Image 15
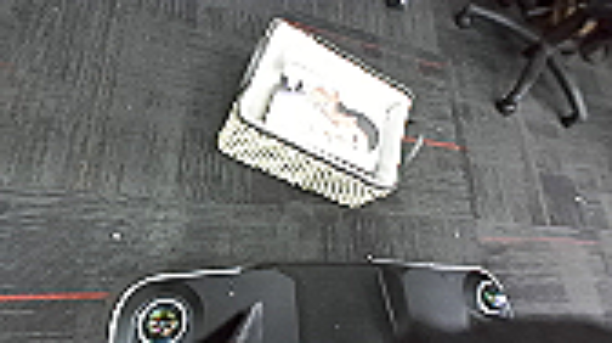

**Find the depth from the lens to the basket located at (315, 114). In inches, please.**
29.2 inches

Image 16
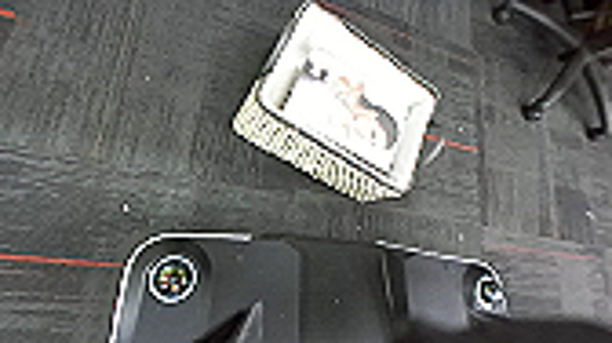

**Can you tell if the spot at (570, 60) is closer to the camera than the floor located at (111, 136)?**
No

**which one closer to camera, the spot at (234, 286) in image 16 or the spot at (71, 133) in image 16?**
The spot at (234, 286) in image 16

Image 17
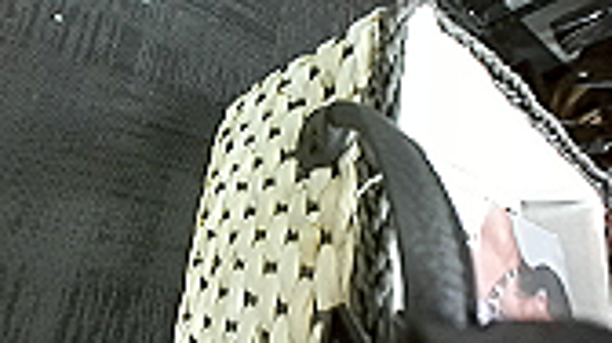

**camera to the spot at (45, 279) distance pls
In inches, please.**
16.9 inches

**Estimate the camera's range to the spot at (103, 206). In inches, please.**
18.9 inches

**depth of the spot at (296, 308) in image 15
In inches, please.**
19.9 inches

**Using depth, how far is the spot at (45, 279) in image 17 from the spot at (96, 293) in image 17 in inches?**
2.5 inches

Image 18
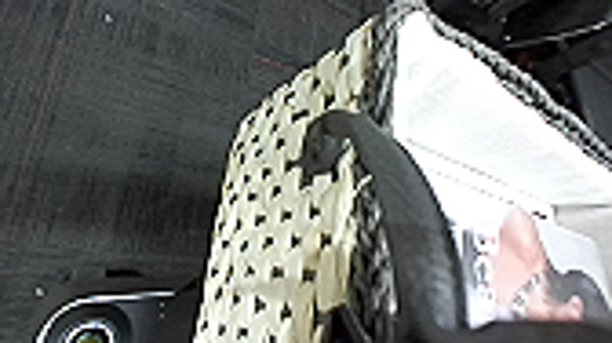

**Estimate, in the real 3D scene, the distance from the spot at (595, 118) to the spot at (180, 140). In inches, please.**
47.4 inches

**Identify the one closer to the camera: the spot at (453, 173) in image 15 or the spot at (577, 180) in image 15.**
The spot at (453, 173) in image 15

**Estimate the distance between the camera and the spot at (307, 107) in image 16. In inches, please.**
27.3 inches

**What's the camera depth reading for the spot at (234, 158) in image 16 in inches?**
29.7 inches

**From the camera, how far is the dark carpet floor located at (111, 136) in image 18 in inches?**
28.6 inches

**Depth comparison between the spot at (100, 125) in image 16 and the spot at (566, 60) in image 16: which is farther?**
The spot at (566, 60) in image 16

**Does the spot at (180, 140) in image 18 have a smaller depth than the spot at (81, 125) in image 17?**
No

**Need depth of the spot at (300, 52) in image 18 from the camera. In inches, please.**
41.9 inches

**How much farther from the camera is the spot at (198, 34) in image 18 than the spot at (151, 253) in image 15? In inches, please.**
9.1 inches

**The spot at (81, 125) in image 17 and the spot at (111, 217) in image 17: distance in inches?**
5.5 inches

